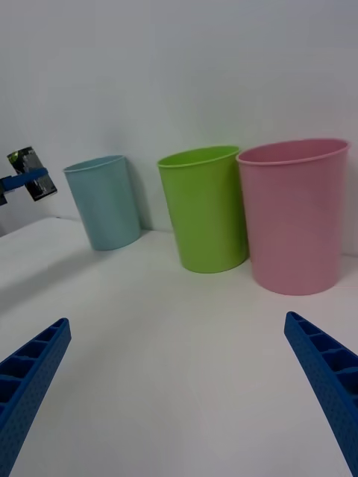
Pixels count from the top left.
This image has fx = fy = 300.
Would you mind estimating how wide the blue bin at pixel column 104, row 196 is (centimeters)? About 14.1cm.
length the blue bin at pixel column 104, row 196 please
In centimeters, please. About 25.3cm.
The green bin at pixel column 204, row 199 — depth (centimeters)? About 50.0cm.
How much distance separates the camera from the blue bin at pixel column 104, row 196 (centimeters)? About 69.7cm.
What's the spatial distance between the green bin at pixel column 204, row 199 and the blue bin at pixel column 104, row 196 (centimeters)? About 29.7cm.
